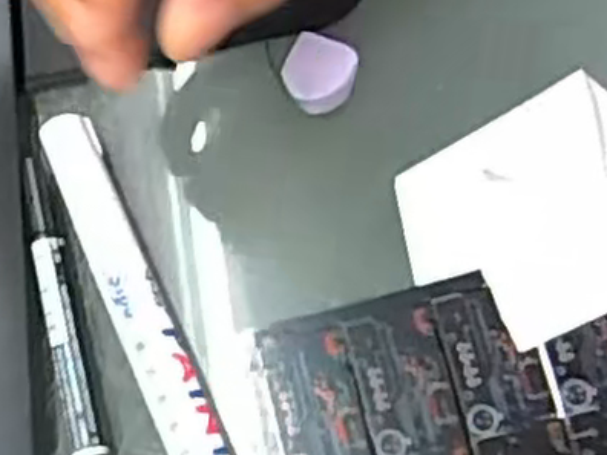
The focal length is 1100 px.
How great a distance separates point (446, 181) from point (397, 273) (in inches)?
1.39

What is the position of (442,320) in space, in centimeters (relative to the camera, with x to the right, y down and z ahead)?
(3.6, 2.5, 29.0)

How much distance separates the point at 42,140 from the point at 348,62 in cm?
9.2

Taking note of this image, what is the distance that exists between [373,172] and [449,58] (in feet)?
0.134

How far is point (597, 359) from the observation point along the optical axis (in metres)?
0.281

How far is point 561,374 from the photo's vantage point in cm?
28.1

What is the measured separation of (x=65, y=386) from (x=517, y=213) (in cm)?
13.1

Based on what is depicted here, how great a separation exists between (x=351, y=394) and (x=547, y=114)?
0.306 ft

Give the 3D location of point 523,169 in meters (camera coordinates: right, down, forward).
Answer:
(0.058, -0.015, 0.295)

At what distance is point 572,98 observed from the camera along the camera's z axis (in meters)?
0.305

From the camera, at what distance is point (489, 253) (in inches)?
11.49

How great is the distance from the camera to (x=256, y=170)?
1.065 ft

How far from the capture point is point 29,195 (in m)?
0.318

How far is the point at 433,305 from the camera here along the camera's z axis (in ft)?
0.955

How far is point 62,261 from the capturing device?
1.030 feet

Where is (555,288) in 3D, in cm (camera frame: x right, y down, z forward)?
(6.5, 1.6, 28.7)

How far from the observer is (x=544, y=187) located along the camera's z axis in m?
0.293

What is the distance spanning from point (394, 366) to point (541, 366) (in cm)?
3.7
